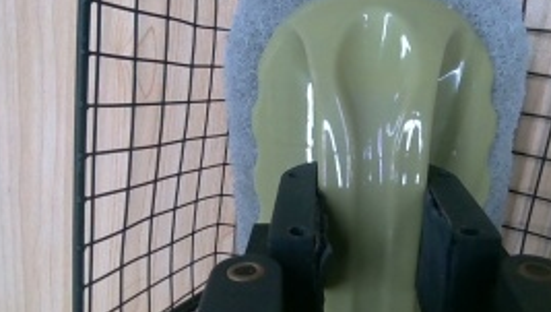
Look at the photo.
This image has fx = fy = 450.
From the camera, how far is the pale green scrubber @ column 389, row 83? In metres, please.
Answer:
0.087
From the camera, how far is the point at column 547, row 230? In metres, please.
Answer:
0.142
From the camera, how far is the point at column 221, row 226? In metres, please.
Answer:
0.203
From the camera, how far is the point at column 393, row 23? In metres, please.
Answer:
0.087
